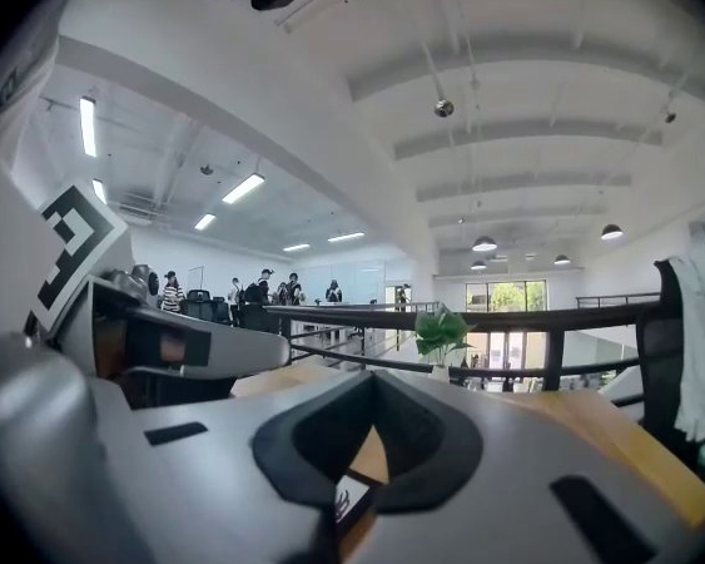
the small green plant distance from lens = 40 centimetres
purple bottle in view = No
